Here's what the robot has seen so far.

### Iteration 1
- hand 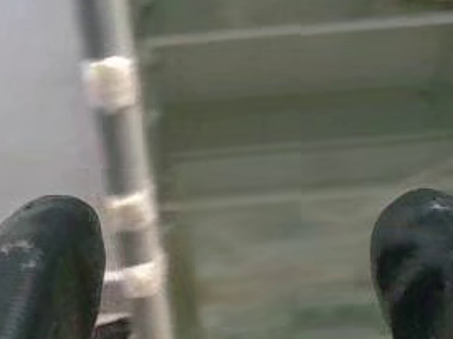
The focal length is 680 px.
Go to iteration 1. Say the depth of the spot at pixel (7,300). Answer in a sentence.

Seen from the camera, the spot at pixel (7,300) lies at a depth of 0.066 meters.

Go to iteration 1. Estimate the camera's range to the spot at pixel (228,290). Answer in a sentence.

From where the picture was taken, the spot at pixel (228,290) is about 0.770 meters away.


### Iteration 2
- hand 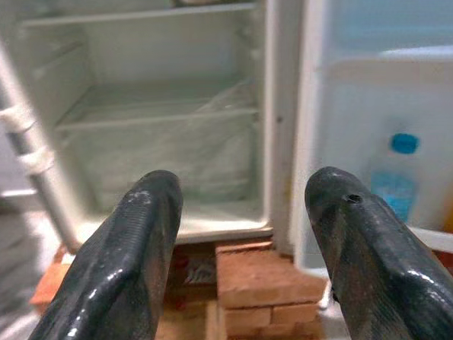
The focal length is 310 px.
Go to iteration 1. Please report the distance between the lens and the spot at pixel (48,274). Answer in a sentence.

The image puts the spot at pixel (48,274) at a depth of 0.072 meters.

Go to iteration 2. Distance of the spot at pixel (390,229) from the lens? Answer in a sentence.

From the lens, the spot at pixel (390,229) is about 0.064 meters away.


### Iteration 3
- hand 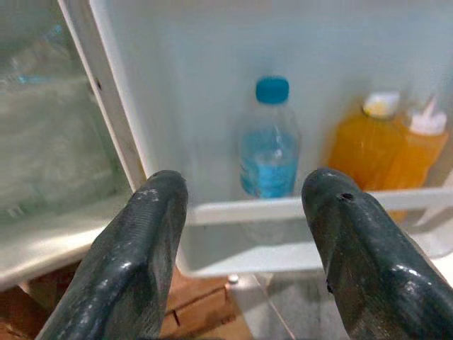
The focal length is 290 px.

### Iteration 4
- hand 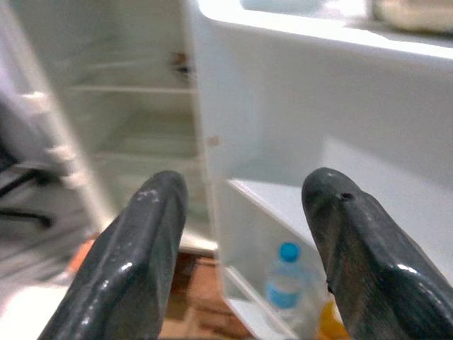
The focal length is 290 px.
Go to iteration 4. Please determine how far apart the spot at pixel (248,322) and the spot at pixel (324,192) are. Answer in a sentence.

The estimated distance from the spot at pixel (324,192) to the spot at pixel (248,322) is 0.630 meters.

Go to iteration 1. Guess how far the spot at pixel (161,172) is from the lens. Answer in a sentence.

The range from the camera to the spot at pixel (161,172) is 0.696 meters.

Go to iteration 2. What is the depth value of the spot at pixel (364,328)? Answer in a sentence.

The distance from the camera to the spot at pixel (364,328) is 0.068 meters.

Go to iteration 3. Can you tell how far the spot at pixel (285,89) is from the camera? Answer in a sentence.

Looking through the camera, the spot at pixel (285,89) is about 0.255 meters away.

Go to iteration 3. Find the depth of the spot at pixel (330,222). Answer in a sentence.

Relative to the camera, the spot at pixel (330,222) sits at a depth of 0.081 meters.

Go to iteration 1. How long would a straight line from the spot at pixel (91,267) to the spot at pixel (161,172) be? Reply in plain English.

Straight-line distance, the spot at pixel (91,267) to the spot at pixel (161,172): 0.605 meters.

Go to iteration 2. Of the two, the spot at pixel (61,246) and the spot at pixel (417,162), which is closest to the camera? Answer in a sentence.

Of the spot at pixel (61,246) and the spot at pixel (417,162), the camera is closer to the spot at pixel (417,162).

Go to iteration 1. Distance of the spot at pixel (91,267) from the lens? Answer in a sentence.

Relative to the camera, the spot at pixel (91,267) sits at a depth of 0.093 meters.

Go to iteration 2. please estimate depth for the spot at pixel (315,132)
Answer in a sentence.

The distance between the camera and the spot at pixel (315,132) comes out to 0.361 meters.

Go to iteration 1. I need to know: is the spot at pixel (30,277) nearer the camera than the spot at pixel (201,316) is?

yes

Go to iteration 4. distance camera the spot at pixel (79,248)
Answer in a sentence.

Relative to the camera, the spot at pixel (79,248) sits at a depth of 1.035 meters.

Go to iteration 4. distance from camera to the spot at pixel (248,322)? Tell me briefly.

The spot at pixel (248,322) sits 0.626 meters from the camera.

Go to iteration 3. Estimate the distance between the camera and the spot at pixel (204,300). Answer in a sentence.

The estimated depth of the spot at pixel (204,300) from the camera is 0.522 meters.

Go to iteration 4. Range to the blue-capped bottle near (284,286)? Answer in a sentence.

From the lens, the blue-capped bottle near (284,286) is about 0.514 meters away.

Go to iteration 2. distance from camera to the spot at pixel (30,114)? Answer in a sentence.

The spot at pixel (30,114) has a depth from the camera of 0.489 meters.

